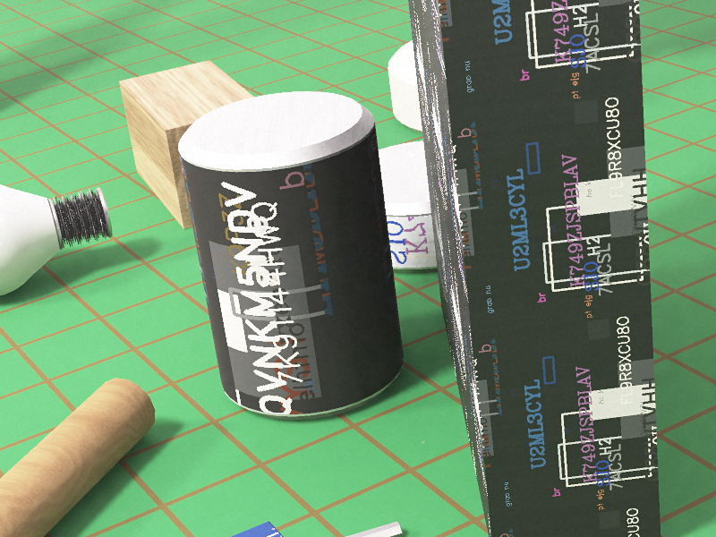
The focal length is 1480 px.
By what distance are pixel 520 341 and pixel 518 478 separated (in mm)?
48

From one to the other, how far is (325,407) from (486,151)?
0.589ft

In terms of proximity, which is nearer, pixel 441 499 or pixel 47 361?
pixel 441 499

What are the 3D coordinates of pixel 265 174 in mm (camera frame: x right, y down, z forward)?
(-33, -33, 523)

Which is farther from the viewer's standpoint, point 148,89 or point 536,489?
point 148,89

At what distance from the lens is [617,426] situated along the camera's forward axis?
1.488 feet

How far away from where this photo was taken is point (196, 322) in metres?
0.657

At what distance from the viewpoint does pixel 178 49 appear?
105.1cm

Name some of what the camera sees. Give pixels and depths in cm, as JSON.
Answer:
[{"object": "can", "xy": [294, 252], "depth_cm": 53.6}]

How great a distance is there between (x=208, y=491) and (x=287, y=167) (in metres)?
0.120

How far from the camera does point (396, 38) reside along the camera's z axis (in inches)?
39.78

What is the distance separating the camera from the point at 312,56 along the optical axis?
99.7 cm

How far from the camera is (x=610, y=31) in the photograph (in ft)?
1.314

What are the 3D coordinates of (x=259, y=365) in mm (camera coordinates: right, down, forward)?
(-37, 37, 560)

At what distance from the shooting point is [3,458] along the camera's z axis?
57.2cm

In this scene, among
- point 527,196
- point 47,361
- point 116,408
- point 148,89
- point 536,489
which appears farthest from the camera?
point 148,89

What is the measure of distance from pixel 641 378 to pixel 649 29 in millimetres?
559

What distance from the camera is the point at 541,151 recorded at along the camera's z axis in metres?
0.414
